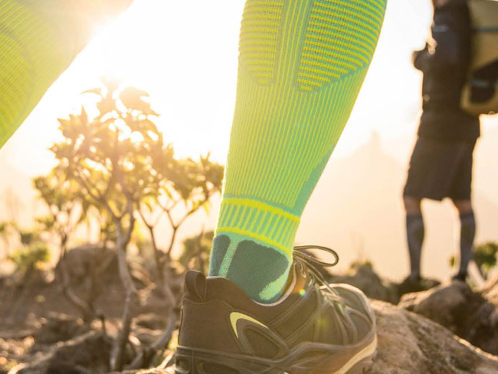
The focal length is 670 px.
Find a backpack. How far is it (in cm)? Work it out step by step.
Pixel: (493, 57)
Edge pixels: (488, 113), (497, 2)
Size in pixels = √((497 − 488)² + (113 − 2)²) = 111 px
Actual size ≈ 55.0 cm
Distance = focal length × actual size / size in pixels = 670 × 55.0 / 111 = 332.0 cm
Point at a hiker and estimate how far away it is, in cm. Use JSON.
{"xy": [443, 125], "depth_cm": 376.3}
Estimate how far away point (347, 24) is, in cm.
112.6
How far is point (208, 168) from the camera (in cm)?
267.8
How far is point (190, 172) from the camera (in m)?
2.685
